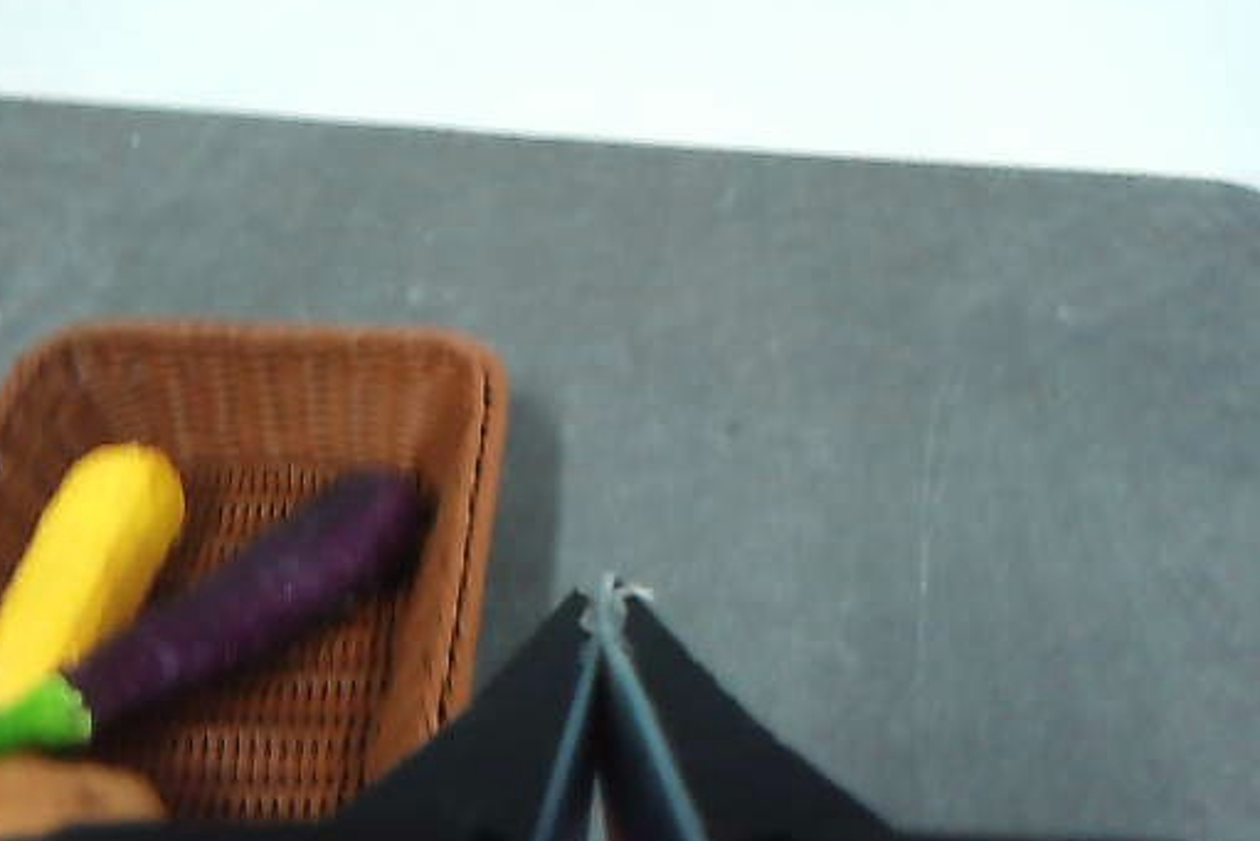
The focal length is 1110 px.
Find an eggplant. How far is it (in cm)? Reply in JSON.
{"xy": [351, 541], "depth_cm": 40.2}
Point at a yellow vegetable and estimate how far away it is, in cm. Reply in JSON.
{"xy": [109, 526], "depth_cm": 39.4}
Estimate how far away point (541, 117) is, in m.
0.743
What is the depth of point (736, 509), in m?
0.497
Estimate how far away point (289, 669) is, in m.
0.401
